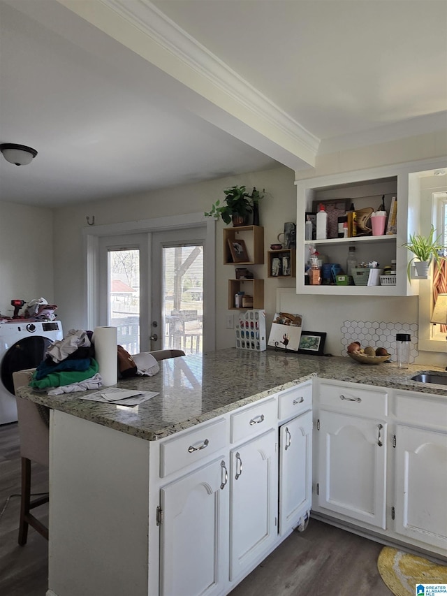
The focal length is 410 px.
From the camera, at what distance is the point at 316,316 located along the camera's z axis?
3004 millimetres

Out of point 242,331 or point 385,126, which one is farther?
point 242,331

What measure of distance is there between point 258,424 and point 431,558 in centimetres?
115

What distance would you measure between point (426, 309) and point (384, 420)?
0.82 metres

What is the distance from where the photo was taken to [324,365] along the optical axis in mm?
2557

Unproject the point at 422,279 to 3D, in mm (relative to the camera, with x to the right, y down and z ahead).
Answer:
(1187, -113, 2434)

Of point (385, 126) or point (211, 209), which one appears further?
point (211, 209)

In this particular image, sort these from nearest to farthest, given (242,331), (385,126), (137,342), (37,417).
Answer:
(37,417), (385,126), (242,331), (137,342)

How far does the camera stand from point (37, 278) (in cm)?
490

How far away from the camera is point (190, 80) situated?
1.69 metres

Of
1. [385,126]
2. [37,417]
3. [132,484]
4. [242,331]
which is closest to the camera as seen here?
[132,484]

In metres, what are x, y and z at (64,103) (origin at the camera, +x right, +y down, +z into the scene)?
(-0.85, -1.04, 2.18)

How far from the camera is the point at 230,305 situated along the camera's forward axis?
333cm

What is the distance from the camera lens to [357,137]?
257 cm

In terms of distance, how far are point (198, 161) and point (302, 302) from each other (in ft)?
4.39

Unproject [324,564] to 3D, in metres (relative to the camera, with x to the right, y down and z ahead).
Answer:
(0.50, 1.32, 2.02)

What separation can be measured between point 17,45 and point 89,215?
3059 mm

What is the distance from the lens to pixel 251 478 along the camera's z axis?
1.83 meters

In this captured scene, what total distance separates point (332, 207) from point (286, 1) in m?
1.60

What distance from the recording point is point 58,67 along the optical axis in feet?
5.97

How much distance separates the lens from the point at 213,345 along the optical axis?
3633 millimetres

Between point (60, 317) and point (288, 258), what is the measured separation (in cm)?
321

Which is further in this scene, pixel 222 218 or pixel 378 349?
pixel 222 218
